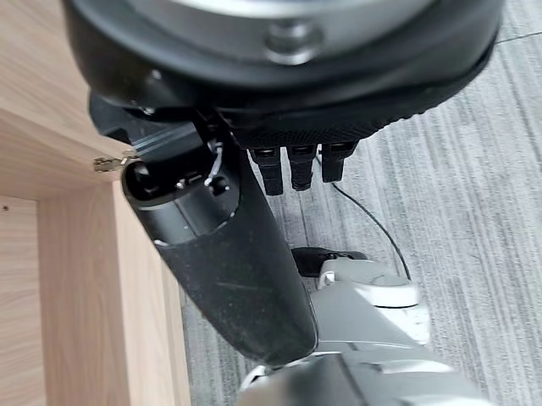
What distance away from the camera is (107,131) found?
0.197 feet

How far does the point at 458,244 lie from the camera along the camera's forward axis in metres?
0.56

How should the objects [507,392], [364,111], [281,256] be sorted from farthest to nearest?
[507,392]
[281,256]
[364,111]

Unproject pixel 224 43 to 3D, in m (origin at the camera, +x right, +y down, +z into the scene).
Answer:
(-0.008, -0.030, 0.045)

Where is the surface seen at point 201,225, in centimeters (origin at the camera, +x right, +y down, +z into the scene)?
(-1.7, 0.3, 6.4)

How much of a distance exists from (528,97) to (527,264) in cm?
36.2

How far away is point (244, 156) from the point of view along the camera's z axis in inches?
2.88

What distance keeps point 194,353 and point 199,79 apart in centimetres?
68.5

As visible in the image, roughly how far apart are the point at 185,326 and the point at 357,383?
1.916 feet

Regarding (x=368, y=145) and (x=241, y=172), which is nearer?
(x=241, y=172)

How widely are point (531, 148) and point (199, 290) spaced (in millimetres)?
772

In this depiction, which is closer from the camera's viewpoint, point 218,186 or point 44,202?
point 218,186

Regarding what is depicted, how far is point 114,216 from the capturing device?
0.59 meters

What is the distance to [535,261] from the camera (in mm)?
529

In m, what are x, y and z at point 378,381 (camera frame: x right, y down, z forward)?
(0.052, 0.081, 0.123)

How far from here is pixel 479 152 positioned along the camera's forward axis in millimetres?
569

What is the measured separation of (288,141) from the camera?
72 millimetres

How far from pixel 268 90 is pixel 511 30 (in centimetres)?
82.7

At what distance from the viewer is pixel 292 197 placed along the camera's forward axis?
63.4 centimetres

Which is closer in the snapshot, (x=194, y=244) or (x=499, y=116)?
(x=194, y=244)

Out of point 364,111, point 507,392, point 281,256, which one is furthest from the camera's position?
point 507,392

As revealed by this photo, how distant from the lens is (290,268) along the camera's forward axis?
87mm

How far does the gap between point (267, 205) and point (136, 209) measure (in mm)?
36
